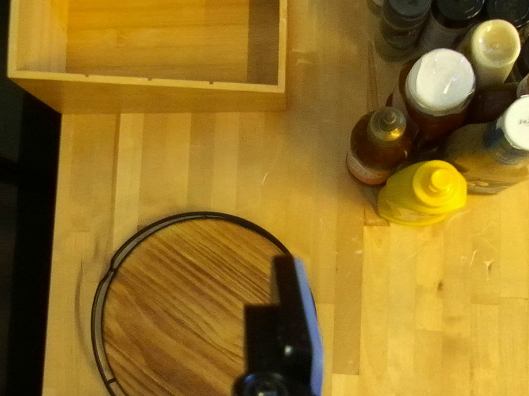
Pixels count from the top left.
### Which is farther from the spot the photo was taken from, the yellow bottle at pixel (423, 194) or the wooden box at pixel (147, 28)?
The wooden box

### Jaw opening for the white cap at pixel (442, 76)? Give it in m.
0.058 m

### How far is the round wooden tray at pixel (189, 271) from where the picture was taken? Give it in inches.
25.8 in

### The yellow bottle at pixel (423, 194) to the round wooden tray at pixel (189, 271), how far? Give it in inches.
10.2 in

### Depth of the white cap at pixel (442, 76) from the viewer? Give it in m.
0.511 m

